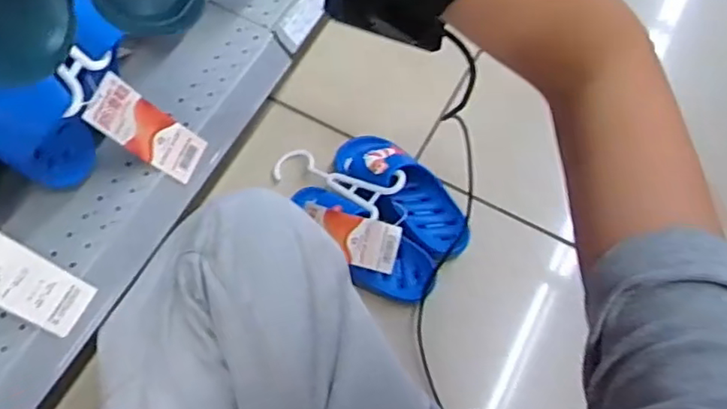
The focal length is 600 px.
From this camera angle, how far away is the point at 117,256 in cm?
66.7

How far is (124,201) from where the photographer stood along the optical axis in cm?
68.3

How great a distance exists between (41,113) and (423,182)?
46.2 centimetres

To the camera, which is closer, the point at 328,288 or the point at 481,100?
the point at 328,288

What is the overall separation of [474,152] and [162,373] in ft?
1.344

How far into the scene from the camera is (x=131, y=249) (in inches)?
26.58

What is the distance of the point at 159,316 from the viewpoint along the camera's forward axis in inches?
22.54

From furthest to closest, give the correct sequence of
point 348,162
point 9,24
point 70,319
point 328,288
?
1. point 348,162
2. point 70,319
3. point 328,288
4. point 9,24

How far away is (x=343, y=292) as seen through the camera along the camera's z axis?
0.572 meters

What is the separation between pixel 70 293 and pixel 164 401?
6.30 inches

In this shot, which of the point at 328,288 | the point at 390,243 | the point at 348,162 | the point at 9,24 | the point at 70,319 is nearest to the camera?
the point at 9,24

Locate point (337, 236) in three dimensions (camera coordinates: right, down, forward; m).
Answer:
(-0.032, 0.040, 0.742)

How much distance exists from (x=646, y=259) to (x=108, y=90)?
1.868 feet

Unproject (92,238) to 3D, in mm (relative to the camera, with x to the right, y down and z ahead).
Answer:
(-300, 38, 662)

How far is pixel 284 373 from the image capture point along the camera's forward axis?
1.789 ft

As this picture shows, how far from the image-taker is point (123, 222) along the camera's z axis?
676 mm

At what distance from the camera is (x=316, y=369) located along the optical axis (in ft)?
1.767

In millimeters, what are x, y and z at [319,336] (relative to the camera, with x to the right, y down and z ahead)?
(-40, 119, 542)

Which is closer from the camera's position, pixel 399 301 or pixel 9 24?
pixel 9 24

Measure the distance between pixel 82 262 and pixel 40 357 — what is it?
0.342ft

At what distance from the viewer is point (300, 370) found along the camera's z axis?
541 millimetres

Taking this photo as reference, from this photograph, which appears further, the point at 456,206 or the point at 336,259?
the point at 456,206

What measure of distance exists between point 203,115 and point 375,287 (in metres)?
0.299
